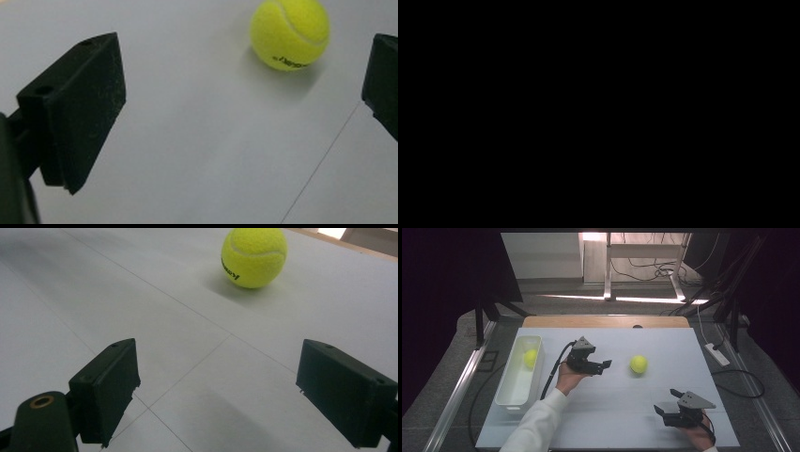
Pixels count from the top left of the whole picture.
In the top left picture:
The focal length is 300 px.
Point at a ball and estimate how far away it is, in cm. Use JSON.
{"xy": [289, 29], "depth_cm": 22.3}
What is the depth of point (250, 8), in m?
0.317
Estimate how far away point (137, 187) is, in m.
0.188
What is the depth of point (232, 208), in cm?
18.9
